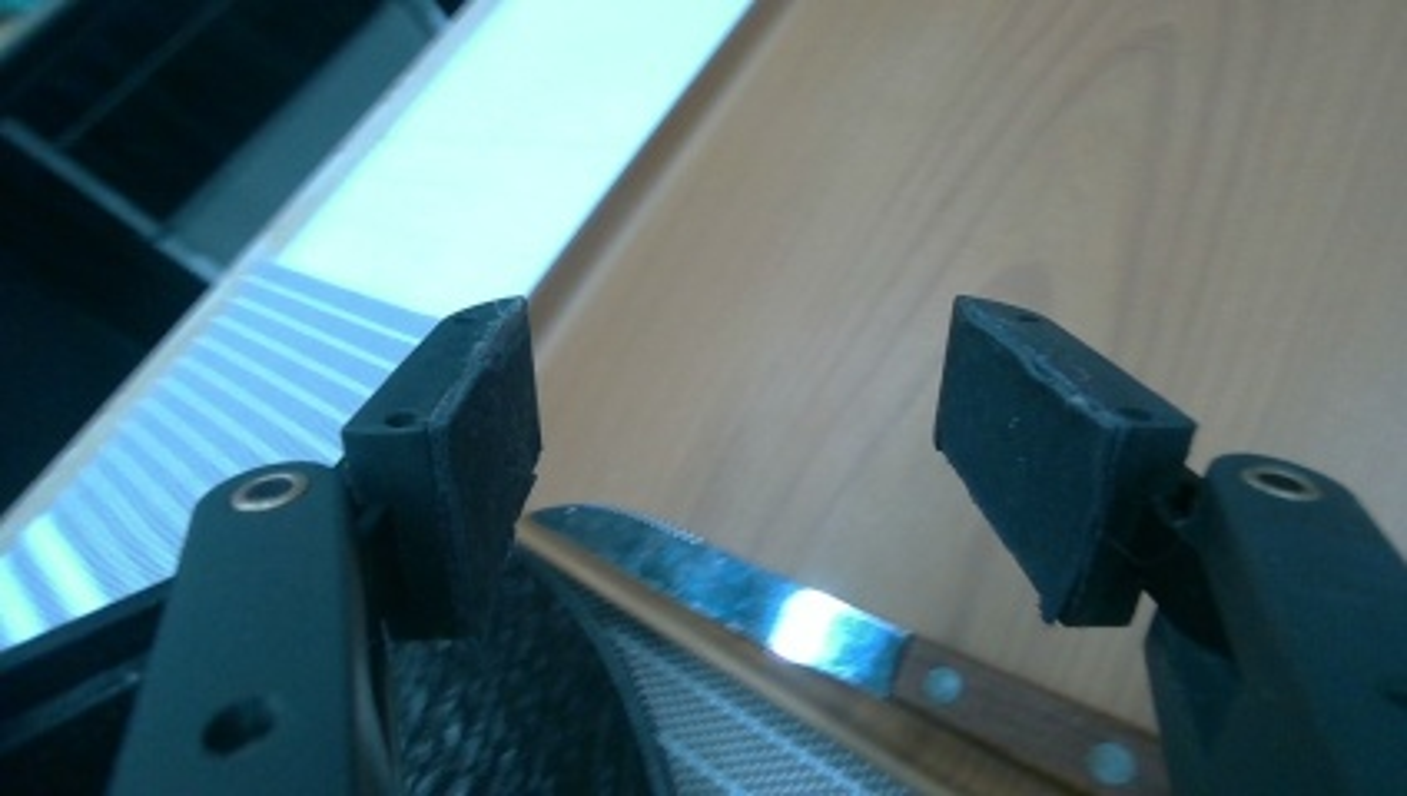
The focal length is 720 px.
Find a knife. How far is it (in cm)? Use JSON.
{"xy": [1096, 754], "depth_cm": 11.5}
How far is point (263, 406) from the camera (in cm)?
29.3
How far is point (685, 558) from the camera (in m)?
0.167
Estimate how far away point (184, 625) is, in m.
0.056
